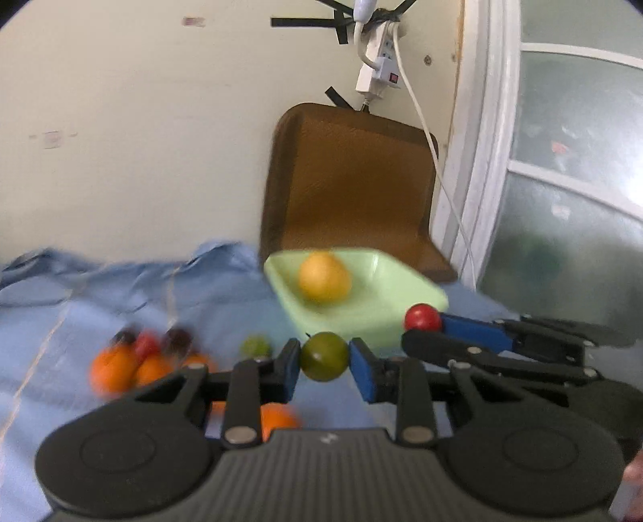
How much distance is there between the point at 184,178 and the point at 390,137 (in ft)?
1.135

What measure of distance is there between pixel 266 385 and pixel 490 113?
2.210 feet

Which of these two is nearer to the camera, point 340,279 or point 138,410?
point 138,410

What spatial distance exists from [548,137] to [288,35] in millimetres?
482

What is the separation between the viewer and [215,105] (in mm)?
349

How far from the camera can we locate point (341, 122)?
0.423 metres

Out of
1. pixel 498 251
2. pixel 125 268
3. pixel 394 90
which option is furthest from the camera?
pixel 498 251

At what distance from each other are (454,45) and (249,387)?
0.747 metres

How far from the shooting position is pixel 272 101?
15.14 inches

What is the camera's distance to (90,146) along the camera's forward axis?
28.2cm

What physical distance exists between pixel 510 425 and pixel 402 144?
52.9 cm

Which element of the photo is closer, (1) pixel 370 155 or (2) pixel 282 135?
(2) pixel 282 135

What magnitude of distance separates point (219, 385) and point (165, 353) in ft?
0.586

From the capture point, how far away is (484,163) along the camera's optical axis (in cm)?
54.0

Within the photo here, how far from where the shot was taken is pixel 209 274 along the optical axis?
0.420 m

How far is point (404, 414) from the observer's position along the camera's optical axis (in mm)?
68

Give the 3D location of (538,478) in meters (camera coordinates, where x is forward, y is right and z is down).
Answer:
(0.038, 0.042, 0.040)

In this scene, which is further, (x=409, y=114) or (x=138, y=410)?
(x=409, y=114)

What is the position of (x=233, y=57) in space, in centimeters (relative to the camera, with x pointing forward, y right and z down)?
(32.6, -13.7, -31.5)

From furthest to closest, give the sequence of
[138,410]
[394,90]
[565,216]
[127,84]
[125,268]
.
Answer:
[394,90], [565,216], [125,268], [127,84], [138,410]

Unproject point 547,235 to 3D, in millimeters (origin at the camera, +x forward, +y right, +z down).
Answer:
(441, 403, -76)

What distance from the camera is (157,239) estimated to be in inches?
15.44

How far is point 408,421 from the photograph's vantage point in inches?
2.58
